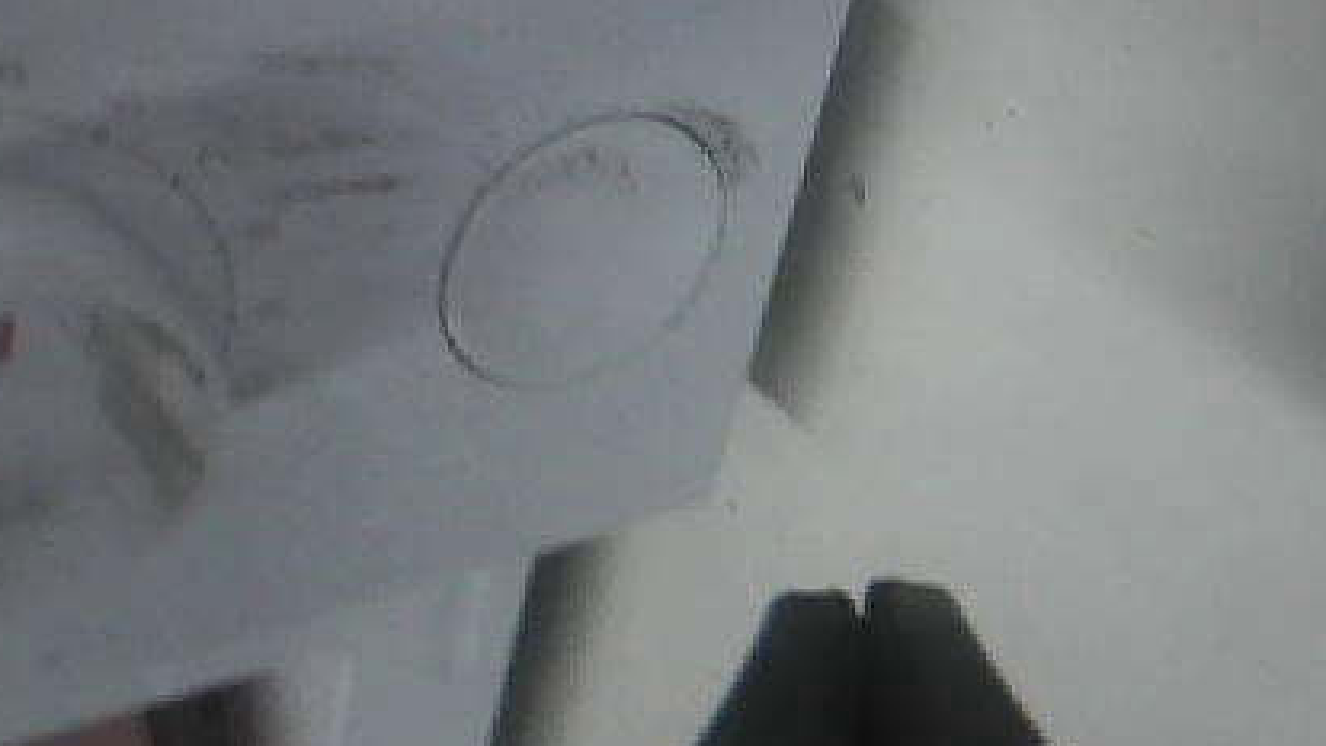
<question>For my lab report, what is the width of the round button at (581, 254) (centimeters)? Tell me briefly.</question>
<answer>Probably around 3.4 cm.</answer>
